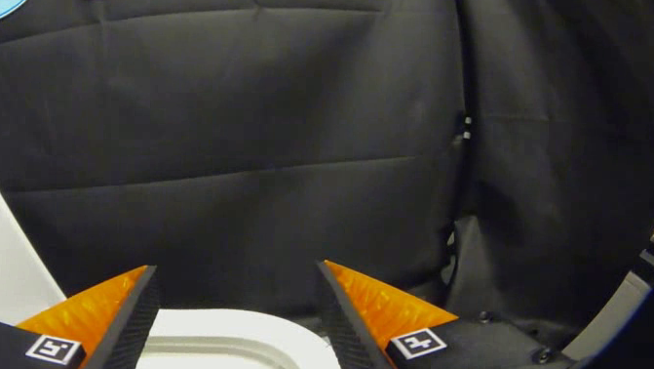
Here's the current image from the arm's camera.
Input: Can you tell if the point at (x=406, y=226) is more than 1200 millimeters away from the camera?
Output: no
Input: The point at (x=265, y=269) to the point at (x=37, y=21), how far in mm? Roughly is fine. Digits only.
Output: 868
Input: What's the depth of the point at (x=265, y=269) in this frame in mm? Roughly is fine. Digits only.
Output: 773
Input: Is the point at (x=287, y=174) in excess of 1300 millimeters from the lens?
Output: no
